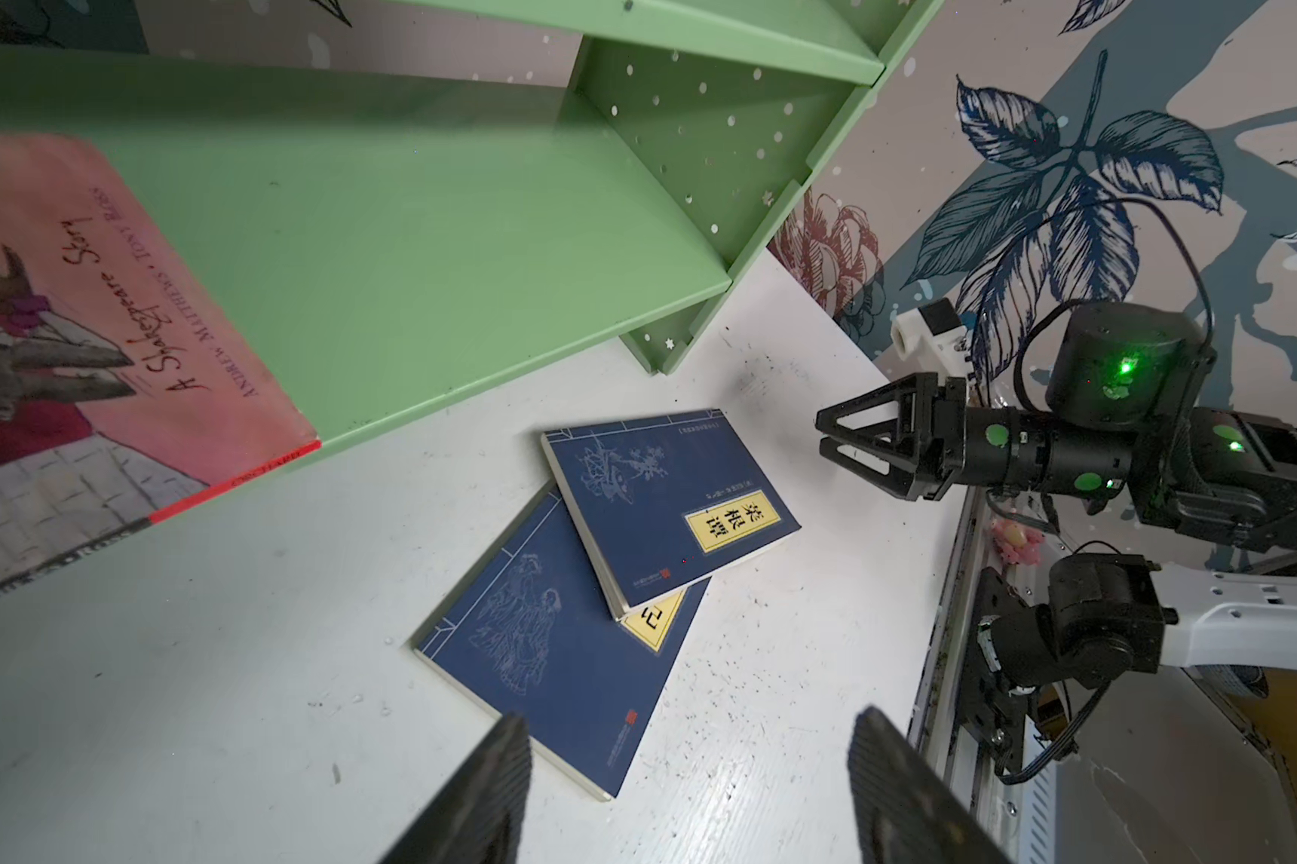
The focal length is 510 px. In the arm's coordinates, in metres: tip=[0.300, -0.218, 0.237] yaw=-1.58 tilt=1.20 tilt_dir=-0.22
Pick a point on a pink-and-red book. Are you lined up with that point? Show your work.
Pink-and-red book: at (87, 313)
Spot straight below the gripper: (469, 821)
Error right in the picture: about -0.166 m
Error up in the picture: about 0.106 m
Picture right, in the arm's axes = (cos(yaw), sin(yaw)) = (cos(-1.58), sin(-1.58)) = (-0.009, -1.000)
Picture up, in the arm's axes = (-sin(yaw), cos(yaw)) = (1.000, -0.009)
Move = error right * picture right + error up * picture up = -0.166 * (-0.009, -1.000) + 0.106 * (1.000, -0.009) = (0.107, 0.165) m
New position = tip + move = (0.300, -0.218) + (0.107, 0.165) = (0.407, -0.053) m
Length of the move = sqrt(0.107^2 + 0.165^2) = 0.197 m
Lined up (within 0.02 m)? 0.197 >= 0.02, so no
